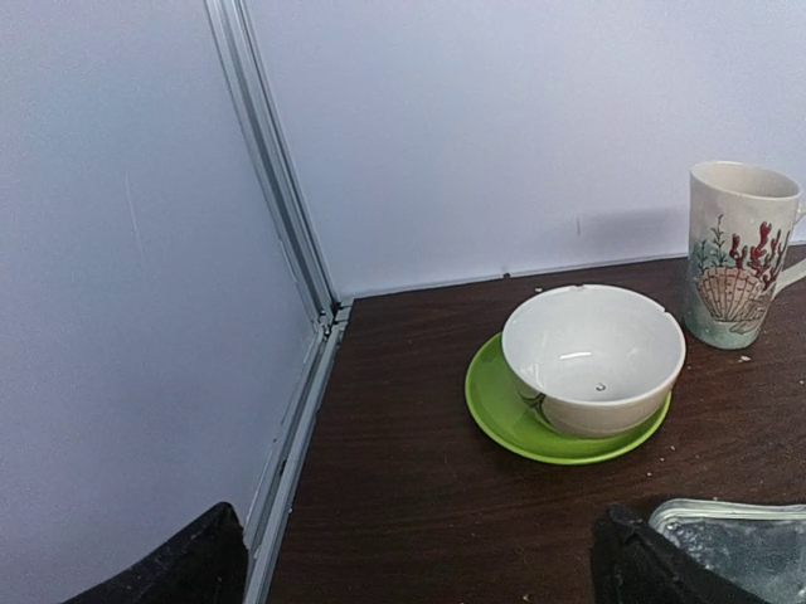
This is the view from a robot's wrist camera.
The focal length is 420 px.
For 'the gripper does not have the shell-print mug on its ___ side' to be accurate in the camera view, which word goes in the blank, left or right?
left

Dragging the shell-print mug to the left in the image: toward the centre or away from the centre?
toward the centre

